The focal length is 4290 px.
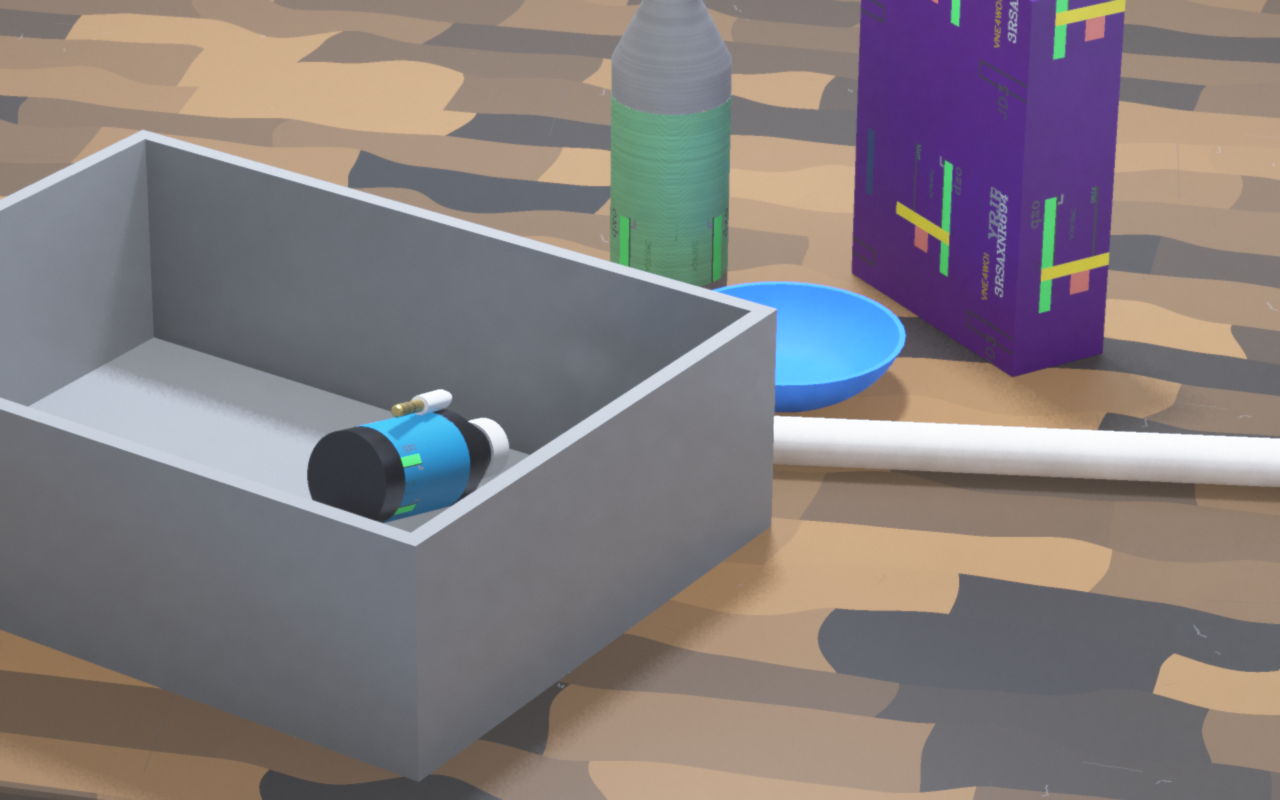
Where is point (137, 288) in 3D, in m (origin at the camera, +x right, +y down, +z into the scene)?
(-0.271, -0.060, 2.314)

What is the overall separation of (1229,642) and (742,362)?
270 mm

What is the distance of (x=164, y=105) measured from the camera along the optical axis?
8.678ft

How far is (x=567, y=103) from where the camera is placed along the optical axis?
2655 millimetres

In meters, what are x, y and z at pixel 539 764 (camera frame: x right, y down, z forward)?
(-0.046, 0.165, 1.943)

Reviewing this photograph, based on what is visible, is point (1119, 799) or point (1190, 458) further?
point (1190, 458)

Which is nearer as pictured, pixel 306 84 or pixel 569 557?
pixel 569 557

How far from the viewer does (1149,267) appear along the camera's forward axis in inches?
96.14

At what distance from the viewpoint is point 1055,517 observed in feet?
7.10

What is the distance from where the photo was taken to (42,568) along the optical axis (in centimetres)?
201.7

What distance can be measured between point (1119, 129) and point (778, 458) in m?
0.52

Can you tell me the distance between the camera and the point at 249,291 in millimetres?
2284

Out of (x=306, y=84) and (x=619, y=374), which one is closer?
(x=619, y=374)

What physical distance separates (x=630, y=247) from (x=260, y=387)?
8.99 inches

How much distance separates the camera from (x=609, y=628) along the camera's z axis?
6.693 ft

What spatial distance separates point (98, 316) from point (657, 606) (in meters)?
0.40

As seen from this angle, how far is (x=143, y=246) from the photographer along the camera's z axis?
7.575 feet
